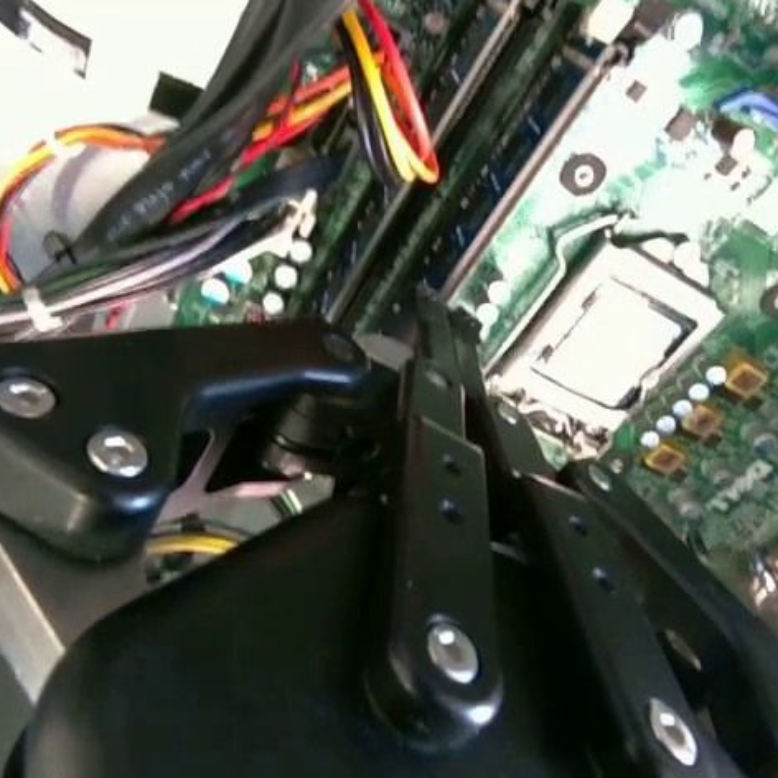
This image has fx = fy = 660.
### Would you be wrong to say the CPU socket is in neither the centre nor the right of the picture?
yes

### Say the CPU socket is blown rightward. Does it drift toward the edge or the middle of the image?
the edge

